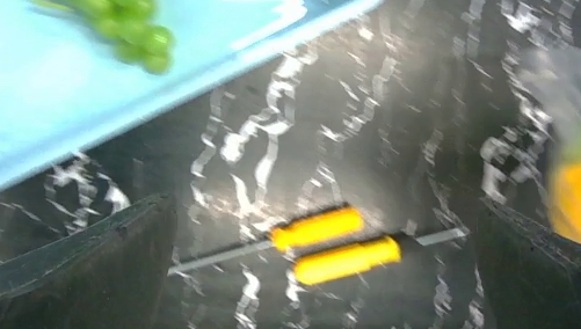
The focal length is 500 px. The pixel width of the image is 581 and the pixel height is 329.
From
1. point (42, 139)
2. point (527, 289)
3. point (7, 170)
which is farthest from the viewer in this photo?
point (42, 139)

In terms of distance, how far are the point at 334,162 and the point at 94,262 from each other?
11.62 inches

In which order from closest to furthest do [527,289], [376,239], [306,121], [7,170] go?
[527,289]
[7,170]
[306,121]
[376,239]

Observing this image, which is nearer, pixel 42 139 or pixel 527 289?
pixel 527 289

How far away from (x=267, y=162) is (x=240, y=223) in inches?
1.95

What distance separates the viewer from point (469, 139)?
0.406 m

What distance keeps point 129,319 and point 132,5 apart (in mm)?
228

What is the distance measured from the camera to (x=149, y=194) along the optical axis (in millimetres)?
366

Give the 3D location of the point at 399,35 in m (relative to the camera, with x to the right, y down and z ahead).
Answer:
(0.085, -0.100, 0.379)

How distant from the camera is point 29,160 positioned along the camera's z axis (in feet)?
0.892

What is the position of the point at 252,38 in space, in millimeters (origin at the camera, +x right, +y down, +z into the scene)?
(-26, -89, 353)

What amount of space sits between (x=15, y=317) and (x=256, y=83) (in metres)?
0.299

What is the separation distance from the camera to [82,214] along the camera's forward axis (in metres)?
0.359

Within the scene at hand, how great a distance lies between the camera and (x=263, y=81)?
366mm

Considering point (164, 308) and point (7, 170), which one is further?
point (164, 308)

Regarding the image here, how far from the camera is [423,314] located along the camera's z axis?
42.8cm

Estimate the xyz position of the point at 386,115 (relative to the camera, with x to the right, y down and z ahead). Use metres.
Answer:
(0.076, -0.039, 0.388)

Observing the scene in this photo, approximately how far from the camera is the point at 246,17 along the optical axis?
0.350m

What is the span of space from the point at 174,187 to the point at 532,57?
0.307 m

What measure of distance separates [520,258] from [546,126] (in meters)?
0.357

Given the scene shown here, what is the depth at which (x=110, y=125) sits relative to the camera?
0.272 metres

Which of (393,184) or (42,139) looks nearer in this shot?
(42,139)

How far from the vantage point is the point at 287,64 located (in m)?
0.367
